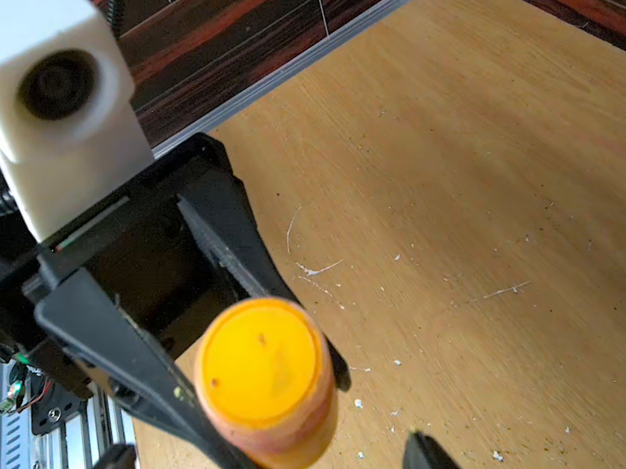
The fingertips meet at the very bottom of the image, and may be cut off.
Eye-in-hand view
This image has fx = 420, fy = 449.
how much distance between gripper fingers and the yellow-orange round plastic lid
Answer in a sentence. The yellow-orange round plastic lid lies roughly 2.5 centimetres from the fingertips.
